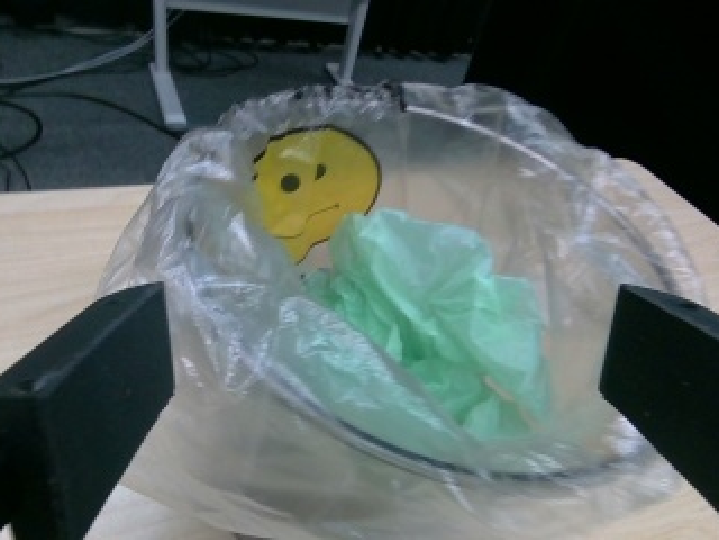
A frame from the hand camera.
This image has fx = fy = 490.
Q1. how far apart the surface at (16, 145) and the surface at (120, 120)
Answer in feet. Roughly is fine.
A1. 1 ft

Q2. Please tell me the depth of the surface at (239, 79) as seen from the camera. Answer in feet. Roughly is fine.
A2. 7 ft

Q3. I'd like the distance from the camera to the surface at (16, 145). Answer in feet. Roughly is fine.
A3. 4 ft

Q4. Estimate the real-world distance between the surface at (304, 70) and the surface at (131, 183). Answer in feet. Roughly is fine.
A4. 4 ft

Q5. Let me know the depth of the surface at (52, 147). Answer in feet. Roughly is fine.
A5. 4 ft

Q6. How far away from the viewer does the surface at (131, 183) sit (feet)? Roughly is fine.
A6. 4 ft

